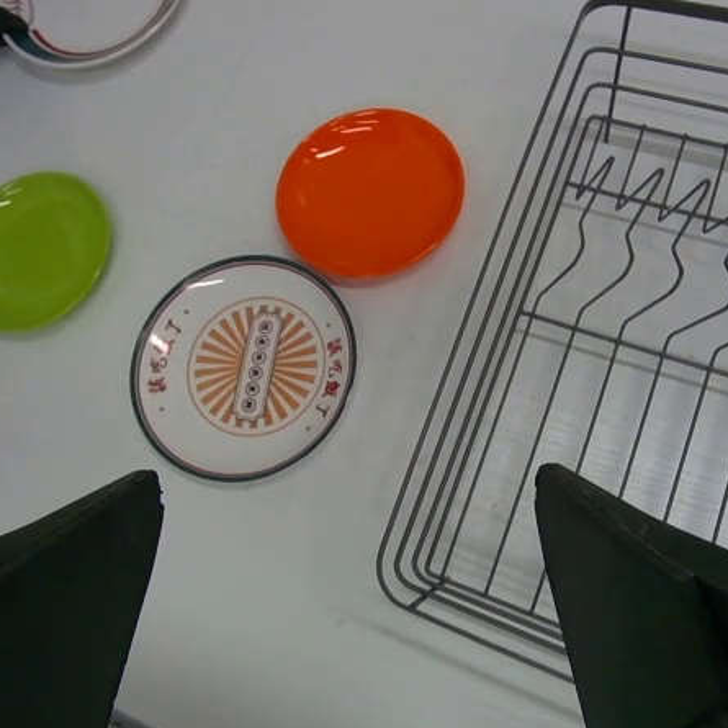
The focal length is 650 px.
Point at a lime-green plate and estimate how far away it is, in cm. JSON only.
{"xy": [30, 252], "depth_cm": 55.8}
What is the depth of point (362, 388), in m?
0.483
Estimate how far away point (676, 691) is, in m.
0.080
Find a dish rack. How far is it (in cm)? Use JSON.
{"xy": [673, 331], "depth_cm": 45.5}
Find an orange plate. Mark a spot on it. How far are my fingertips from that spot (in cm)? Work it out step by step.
Where the fingertips would meet: at (347, 481), depth ≈ 14.9 cm
Orange plate: at (372, 188), depth ≈ 52.0 cm
Forward = object depth - fingertip depth = 52.0 - 14.9 = 37.1 cm
Right of the fingertips ≈ 0.7 cm
Down from the fingertips ≈ -18.7 cm
Distance = √(forward² + right² + down²) = √(37.1² + 0.7² + (-18.7)²) = 41.6 cm
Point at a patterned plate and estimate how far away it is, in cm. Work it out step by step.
Position in the image: (244, 355)
Edge pixels: (206, 477), (279, 258)
Size in pixels = √((279 - 206)² + (477 - 258)²) = 231 px
Real size ≈ 18.1 cm
Distance from the camera = focal length × real size / size in pixels = 650 × 18.1 / 231 = 50.9 cm
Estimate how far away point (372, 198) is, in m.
0.518
